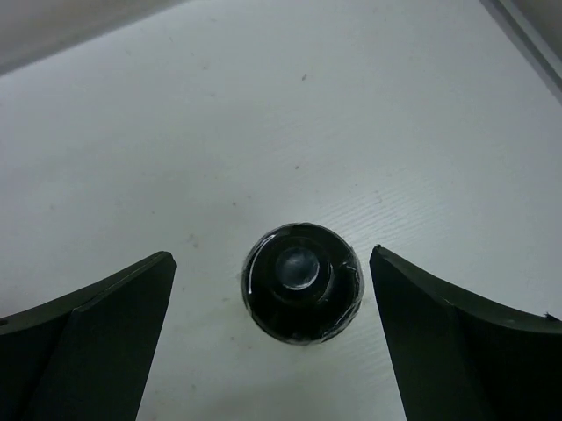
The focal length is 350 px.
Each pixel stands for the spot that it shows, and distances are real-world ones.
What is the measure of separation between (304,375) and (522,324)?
8.22 inches

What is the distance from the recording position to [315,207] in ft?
0.928

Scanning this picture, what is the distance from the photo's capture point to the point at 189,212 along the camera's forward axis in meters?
0.289

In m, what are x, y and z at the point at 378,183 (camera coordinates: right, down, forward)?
(0.079, -0.025, 0.285)

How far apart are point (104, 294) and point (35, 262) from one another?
0.249m

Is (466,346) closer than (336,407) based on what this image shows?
Yes

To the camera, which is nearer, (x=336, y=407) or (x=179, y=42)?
(x=336, y=407)

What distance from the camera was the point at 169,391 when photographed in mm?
252

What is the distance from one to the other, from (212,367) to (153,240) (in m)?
0.111

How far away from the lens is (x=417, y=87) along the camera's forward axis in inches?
12.10

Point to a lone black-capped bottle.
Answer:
[300,282]

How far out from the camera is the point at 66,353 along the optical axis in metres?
0.075

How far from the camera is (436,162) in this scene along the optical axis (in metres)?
0.287

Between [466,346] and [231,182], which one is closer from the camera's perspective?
[466,346]

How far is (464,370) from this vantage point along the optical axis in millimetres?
73

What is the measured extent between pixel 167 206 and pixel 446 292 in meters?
0.246

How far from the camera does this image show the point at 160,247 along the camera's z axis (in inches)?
11.13

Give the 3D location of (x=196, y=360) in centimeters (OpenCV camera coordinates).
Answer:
(-6.5, 11.0, 25.7)
